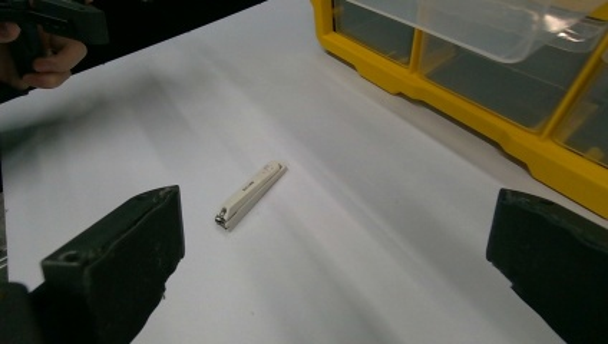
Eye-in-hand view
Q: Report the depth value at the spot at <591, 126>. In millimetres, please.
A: Relative to the camera, the spot at <591, 126> sits at a depth of 196 mm.
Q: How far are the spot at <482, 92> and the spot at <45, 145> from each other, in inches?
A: distance from the spot at <482, 92> to the spot at <45, 145> is roughly 16.7 in
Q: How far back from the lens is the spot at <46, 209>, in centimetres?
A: In camera coordinates, the spot at <46, 209> has a depth of 27.0 cm.
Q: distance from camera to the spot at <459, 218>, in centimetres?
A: The spot at <459, 218> lies at roughly 21.7 cm from the camera.
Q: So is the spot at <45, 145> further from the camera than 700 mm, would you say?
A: no
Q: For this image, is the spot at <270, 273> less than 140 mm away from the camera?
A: no
